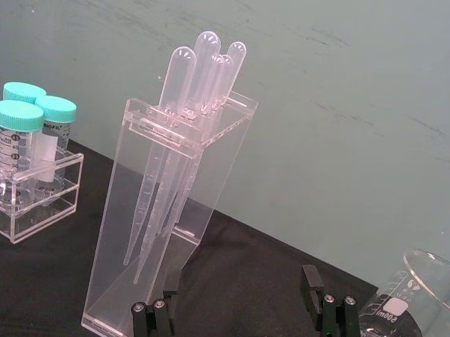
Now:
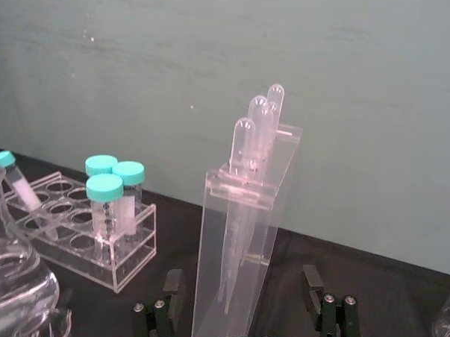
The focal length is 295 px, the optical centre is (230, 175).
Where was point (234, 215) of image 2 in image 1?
[155, 161]
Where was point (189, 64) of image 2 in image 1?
[164, 30]
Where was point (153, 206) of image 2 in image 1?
[80, 155]
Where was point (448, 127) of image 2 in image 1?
[400, 151]
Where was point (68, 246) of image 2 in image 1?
out of view
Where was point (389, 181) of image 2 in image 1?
[337, 193]
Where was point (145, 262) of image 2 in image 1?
[58, 218]
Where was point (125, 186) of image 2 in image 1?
[46, 122]
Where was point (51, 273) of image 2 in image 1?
out of view
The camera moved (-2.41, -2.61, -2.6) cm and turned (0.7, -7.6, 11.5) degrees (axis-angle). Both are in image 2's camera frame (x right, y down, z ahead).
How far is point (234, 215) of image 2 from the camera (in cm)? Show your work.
Match in image 1: (155, 161)
Lens distortion: small
With the camera's turn undone = (155, 161) rotated by (-0.7, 7.6, -11.5) degrees = (194, 176)
Shift in x = 194 - 234 = -40 px
Pixels from centre = 194 - 230 = -36 px
Depth = (focal length * move right - pixels from centre * move ahead) / shift = (295 * (-2.41) - (-36) * (-2.6)) / (-40) = (-710.95 - 93.6) / (-40) = -804.55 / (-40) = 20.1 cm
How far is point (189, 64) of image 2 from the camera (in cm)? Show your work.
Match in image 1: (164, 30)
Lens distortion: small
With the camera's turn undone = (164, 30) rotated by (-0.7, 7.6, -11.5) degrees = (178, 50)
Shift in y = 50 - 64 = -14 px
Pixels from centre = 50 - 175 = -125 px
Depth = (focal length * move down - pixels from centre * move ahead) / shift = (295 * (-2.61) - (-125) * (-2.6)) / (-14) = (-769.95 - 325) / (-14) = -1094.95 / (-14) = 78.2 cm
